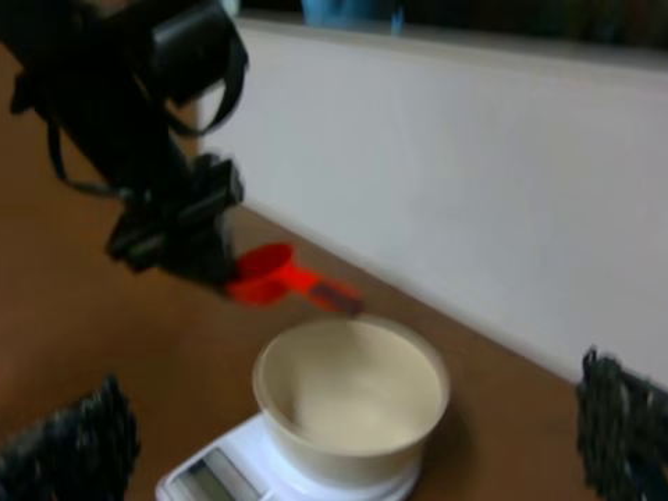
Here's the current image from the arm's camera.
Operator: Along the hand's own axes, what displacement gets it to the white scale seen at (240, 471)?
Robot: left: 9.1 centimeters, down: 27.0 centimeters and forward: 20.5 centimeters
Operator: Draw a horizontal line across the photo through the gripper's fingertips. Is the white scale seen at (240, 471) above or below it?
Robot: below
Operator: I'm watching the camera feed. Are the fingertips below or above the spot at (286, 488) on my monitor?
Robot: above
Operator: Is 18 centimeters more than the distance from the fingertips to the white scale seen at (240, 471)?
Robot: nope
